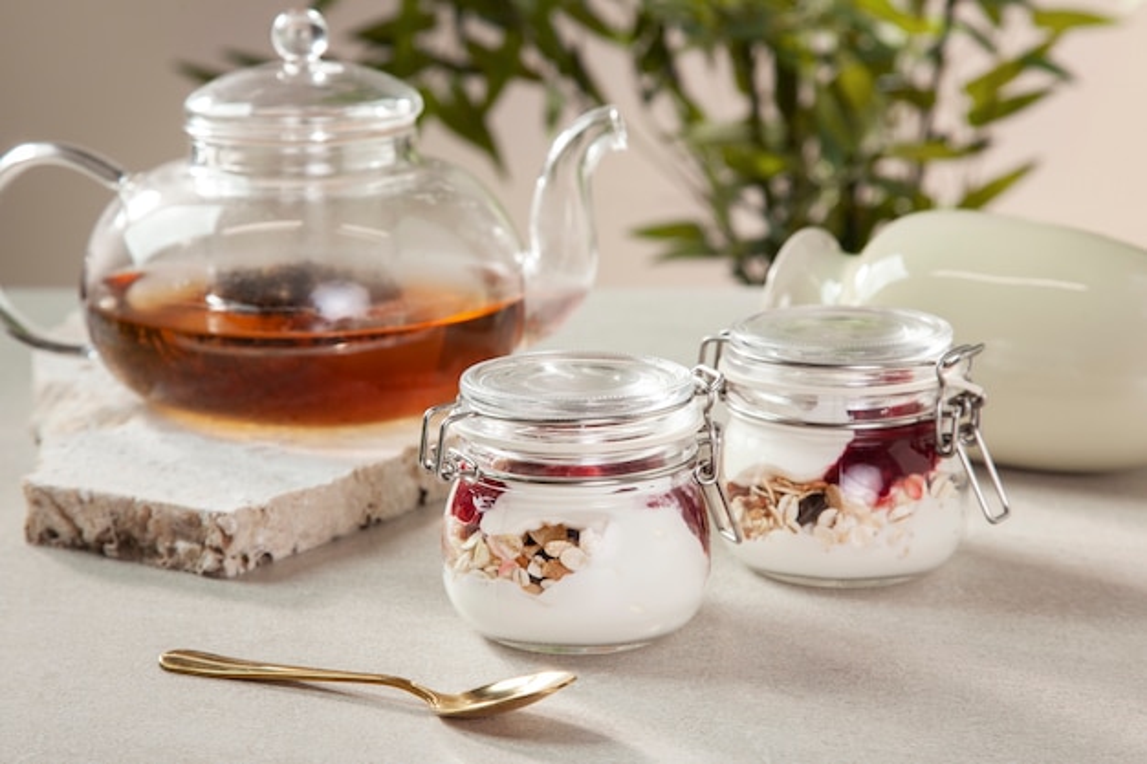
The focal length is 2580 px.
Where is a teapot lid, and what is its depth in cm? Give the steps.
Location: (301, 94)
Opposite edges: (185, 101), (415, 90)
Apparent span = √((415 - 185)² + (101 - 90)²) = 230 px
Actual span ≈ 9.4 cm
Distance = focal length · actual span / apparent span = 2580 · 9.4 / 230 = 105.4 cm
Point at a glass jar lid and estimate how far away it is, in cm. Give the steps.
Location: (576, 387)
Opposite edges: (460, 387), (695, 385)
Apparent span = √((695 - 460)² + (387 - 385)²) = 235 px
Actual span ≈ 7.9 cm
Distance = focal length · actual span / apparent span = 2580 · 7.9 / 235 = 86.7 cm
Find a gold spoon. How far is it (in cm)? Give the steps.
Location: (435, 698)
Opposite edges: (160, 662), (567, 684)
Apparent span = √((567 - 160)² + (684 - 662)²) = 408 px
Actual span ≈ 13.1 cm
Distance = focal length · actual span / apparent span = 2580 · 13.1 / 408 = 82.8 cm
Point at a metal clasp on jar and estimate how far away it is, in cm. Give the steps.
Location: (966, 424)
Opposite edges: (948, 352), (992, 523)
Apparent span = √((992 - 948)² + (523 - 352)²) = 177 px
Actual span ≈ 6.3 cm
Distance = focal length · actual span / apparent span = 2580 · 6.3 / 177 = 91.8 cm
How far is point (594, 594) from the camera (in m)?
0.85
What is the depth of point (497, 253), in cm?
108.0
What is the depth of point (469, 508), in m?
0.87
